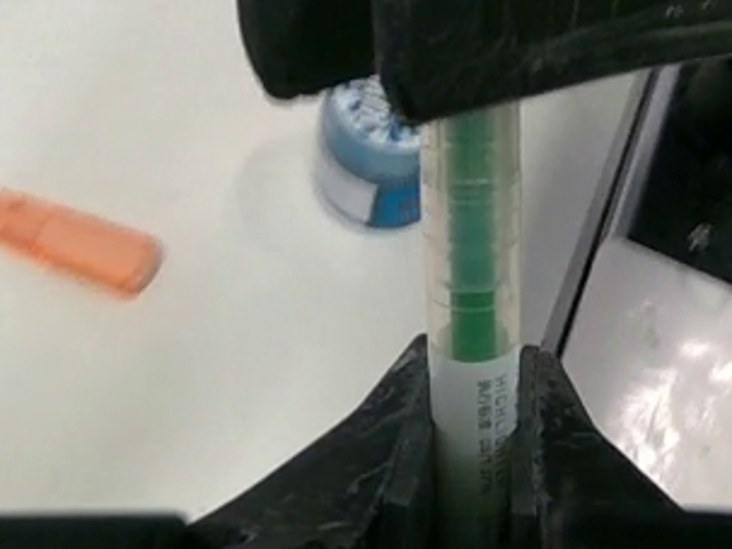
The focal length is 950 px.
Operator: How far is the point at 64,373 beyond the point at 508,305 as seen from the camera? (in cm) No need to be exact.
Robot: About 32 centimetres
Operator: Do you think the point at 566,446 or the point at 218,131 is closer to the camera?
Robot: The point at 566,446
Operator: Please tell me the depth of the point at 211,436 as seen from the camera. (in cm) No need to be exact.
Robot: About 42 centimetres
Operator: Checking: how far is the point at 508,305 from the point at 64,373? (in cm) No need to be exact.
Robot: About 36 centimetres
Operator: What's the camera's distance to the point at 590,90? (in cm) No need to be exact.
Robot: About 53 centimetres
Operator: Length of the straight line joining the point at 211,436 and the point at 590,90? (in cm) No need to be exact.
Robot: About 28 centimetres
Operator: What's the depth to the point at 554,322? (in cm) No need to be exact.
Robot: About 46 centimetres
